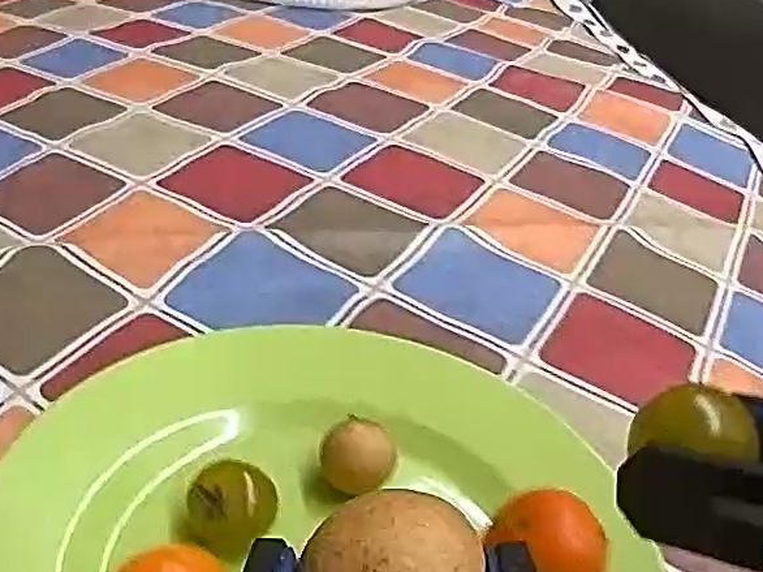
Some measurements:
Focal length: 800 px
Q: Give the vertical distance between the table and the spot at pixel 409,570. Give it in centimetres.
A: Its height is 12.7 cm.
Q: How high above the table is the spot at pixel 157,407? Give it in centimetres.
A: It's 1.6 cm up.
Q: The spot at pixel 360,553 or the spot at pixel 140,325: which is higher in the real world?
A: The spot at pixel 360,553 is higher.
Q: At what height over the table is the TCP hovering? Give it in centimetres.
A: The tips are 10.5 cm up.
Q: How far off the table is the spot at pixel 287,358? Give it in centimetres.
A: Its height is 1.8 cm.
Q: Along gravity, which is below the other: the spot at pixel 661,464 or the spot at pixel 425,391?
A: The spot at pixel 425,391 is lower.
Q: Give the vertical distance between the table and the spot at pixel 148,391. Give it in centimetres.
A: It's 1.8 cm up.
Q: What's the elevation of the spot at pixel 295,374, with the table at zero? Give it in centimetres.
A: Its height is 1.6 cm.
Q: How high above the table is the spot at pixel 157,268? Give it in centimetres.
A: It's 0.0 cm up.
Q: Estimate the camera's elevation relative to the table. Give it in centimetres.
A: It's 21.5 cm up.
